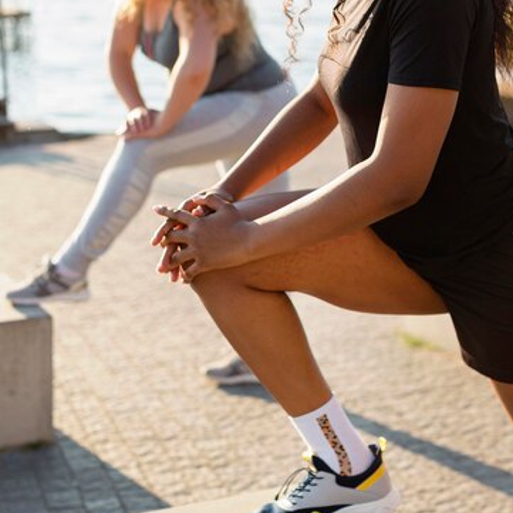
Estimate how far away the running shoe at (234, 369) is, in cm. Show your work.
Edge pixels: (203, 374), (254, 374)
True size across the view ≈ 19.5 cm
Size in pixels = 254 - 203 = 51 px
Focal length ≈ 1300 px
Distance from the camera = focal length * true size / size in pixels = 1300 * 19.5 / 51 = 497.1 cm
